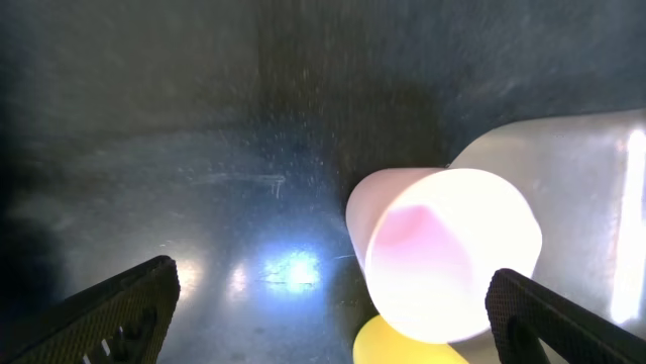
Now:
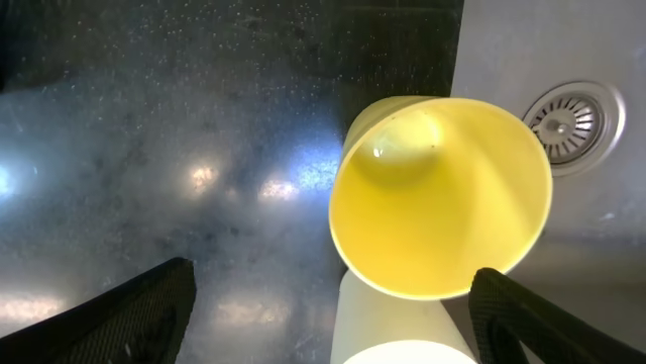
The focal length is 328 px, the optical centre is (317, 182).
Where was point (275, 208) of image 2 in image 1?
out of view
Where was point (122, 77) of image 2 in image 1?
hidden
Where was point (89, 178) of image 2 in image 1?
out of view
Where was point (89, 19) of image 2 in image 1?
hidden
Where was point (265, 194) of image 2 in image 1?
out of view
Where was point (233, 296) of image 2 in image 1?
out of view
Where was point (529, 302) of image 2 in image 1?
on the gripper
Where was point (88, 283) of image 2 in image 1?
out of view
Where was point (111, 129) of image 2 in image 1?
out of view
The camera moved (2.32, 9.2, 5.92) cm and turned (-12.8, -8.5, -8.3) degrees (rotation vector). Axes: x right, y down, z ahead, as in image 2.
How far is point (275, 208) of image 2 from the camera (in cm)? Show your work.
Match in image 1: out of view, so can't triangulate
Depth ≈ 20.7 cm
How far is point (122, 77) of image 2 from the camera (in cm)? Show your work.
Match in image 1: hidden, so can't triangulate
Depth ≈ 17.7 cm
